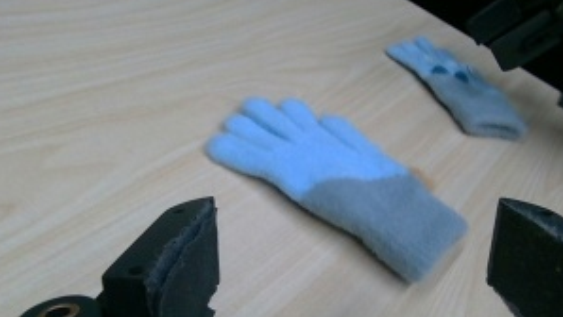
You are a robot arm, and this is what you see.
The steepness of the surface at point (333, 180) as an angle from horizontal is 13°.
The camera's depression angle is 40°.
